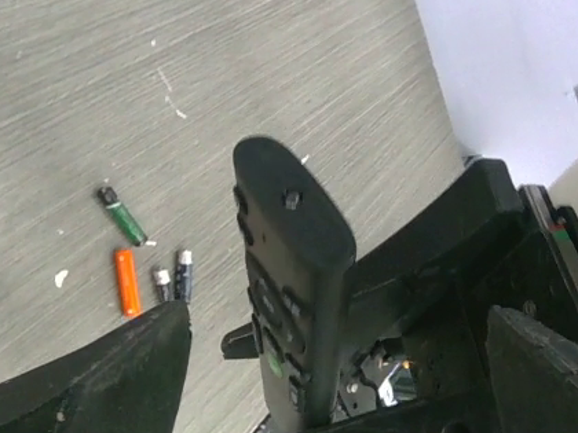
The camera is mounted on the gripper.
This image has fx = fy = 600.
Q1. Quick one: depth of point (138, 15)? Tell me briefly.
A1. From the viewpoint of this photo, point (138, 15) is 416 millimeters away.

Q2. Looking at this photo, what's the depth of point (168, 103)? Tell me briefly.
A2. The distance from the camera to point (168, 103) is 429 millimeters.

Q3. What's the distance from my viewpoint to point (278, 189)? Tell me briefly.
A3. Point (278, 189) sits 129 millimeters from the camera.

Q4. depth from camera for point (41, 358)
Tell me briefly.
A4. Along the camera's viewing axis, point (41, 358) is 357 millimeters out.

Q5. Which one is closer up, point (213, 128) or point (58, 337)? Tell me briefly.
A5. Comparing point (213, 128) and point (58, 337), the smaller distance from the camera belongs to point (58, 337).

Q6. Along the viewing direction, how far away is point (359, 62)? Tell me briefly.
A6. Seen from the camera, point (359, 62) lies at a depth of 603 millimeters.

